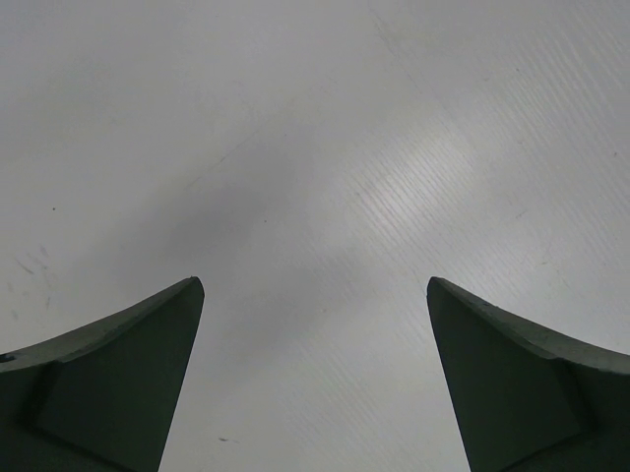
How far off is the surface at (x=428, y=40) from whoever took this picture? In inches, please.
11.2
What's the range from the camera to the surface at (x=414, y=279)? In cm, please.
29.9
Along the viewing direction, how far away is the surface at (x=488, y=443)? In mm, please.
98
